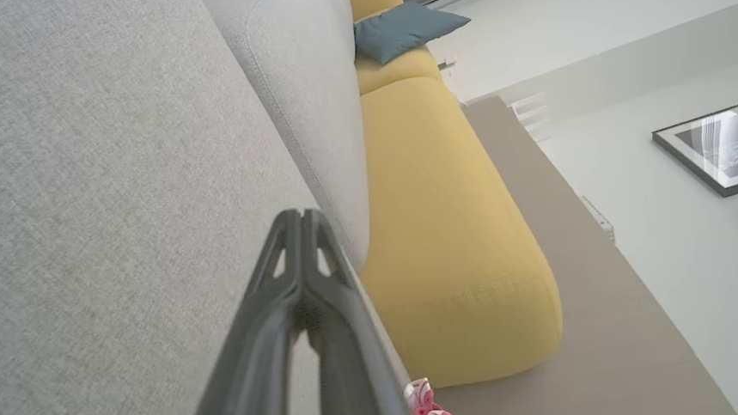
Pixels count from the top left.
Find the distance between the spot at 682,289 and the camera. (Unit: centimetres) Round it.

133cm

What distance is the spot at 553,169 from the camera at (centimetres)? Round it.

151cm

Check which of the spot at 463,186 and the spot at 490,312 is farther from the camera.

the spot at 463,186

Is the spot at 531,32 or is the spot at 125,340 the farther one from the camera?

the spot at 531,32

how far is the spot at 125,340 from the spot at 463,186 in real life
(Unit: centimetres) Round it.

97cm

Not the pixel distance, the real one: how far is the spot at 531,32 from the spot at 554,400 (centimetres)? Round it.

205cm

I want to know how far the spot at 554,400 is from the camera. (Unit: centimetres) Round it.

95cm

